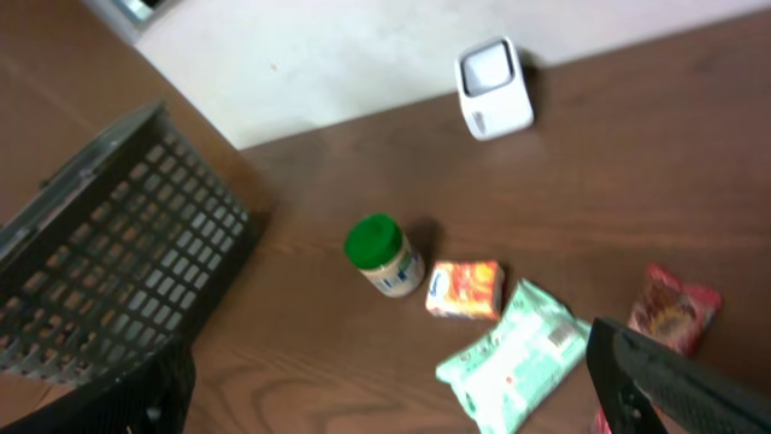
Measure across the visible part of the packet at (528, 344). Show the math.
Physical size ≈ 12.3 cm
Opposite edges: (465, 410), (564, 308)
Apparent size = √((564 - 465)² + (410 - 308)²) = 142 px
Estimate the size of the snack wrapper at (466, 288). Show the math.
Physical size ≈ 7.2 cm
Opposite edges: (429, 286), (500, 290)
Apparent size = √((500 - 429)² + (290 - 286)²) = 71 px
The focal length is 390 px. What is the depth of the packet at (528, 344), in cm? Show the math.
Distance = focal length · physical size / apparent size = 390 · 12.3 / 142 = 33.8 cm
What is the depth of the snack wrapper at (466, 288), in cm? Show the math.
Distance = focal length · physical size / apparent size = 390 · 7.2 / 71 = 39.5 cm
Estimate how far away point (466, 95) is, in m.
0.535
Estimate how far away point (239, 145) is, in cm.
108.8
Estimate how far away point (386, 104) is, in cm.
78.2
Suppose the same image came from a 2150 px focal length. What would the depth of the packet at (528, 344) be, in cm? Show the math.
Distance = focal length · physical size / apparent size = 2150 · 12.3 / 142 = 186.2 cm
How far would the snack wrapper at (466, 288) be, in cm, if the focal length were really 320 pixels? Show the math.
Distance = focal length · physical size / apparent size = 320 · 7.2 / 71 = 32.5 cm
